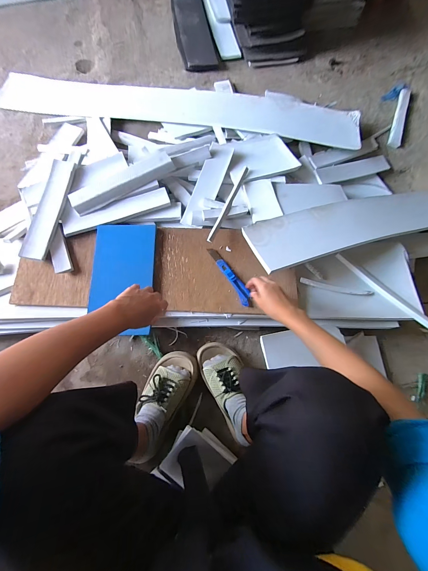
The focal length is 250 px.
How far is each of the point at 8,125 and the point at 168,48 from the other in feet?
2.311

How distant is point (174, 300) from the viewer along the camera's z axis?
0.618 metres

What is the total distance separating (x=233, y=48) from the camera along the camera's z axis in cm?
101.8

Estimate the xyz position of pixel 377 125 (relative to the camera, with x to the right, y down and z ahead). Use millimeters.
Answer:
(591, -576, 909)

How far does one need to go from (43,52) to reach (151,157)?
890 millimetres

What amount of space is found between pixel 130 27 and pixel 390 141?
3.927ft

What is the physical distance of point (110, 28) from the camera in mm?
1109

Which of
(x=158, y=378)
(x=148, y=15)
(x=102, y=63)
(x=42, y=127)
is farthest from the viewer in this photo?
(x=148, y=15)

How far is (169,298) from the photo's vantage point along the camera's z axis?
0.618 metres

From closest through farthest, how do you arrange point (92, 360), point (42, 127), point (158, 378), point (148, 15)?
1. point (158, 378)
2. point (92, 360)
3. point (42, 127)
4. point (148, 15)

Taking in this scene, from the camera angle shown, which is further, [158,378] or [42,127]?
[42,127]

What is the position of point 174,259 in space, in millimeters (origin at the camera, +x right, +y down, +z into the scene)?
(-102, -68, 650)

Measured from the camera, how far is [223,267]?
63.3cm

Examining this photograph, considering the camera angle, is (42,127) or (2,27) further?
(2,27)

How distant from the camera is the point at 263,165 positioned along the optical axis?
73.5 cm

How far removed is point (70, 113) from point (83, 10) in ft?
2.113

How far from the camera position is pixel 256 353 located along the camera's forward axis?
65.5cm

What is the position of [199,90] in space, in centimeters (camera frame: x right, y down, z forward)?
(-5.5, -73.1, 94.3)

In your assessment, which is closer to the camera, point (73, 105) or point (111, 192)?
point (111, 192)

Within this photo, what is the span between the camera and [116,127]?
0.910 meters

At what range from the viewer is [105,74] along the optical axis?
100.5cm

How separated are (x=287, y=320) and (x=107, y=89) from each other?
109.5 cm

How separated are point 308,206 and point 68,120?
89.6cm
